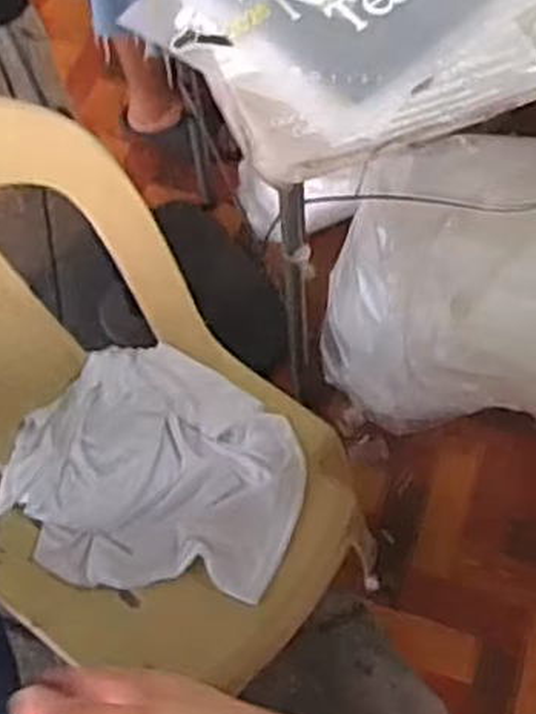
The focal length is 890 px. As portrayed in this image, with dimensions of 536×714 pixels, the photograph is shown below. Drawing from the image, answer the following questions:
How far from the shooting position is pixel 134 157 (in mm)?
2036

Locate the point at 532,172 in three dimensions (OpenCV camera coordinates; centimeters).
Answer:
(41.7, -29.0, 136.0)

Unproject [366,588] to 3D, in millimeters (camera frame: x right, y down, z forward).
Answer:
(168, 388, 1471)

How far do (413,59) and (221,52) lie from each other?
204 millimetres

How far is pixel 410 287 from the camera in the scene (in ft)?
4.19

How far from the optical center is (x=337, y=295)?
1.58m

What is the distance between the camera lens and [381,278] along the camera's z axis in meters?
1.33

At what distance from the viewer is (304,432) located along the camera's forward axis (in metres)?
1.10

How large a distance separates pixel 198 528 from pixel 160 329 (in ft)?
0.83

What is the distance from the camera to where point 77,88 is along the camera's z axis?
2053 mm

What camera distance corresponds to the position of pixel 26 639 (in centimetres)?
102.1

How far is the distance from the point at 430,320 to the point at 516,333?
0.13m

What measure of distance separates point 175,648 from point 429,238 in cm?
66.4

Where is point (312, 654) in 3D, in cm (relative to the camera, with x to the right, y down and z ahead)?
(7.7, 48.8, 144.9)

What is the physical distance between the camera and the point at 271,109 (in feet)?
3.05

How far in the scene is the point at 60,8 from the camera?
7.038 ft

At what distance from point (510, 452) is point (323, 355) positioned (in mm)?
385
